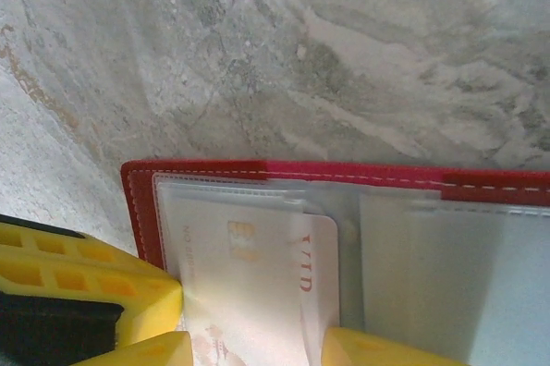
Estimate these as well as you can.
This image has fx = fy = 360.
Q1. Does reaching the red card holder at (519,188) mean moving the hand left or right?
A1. right

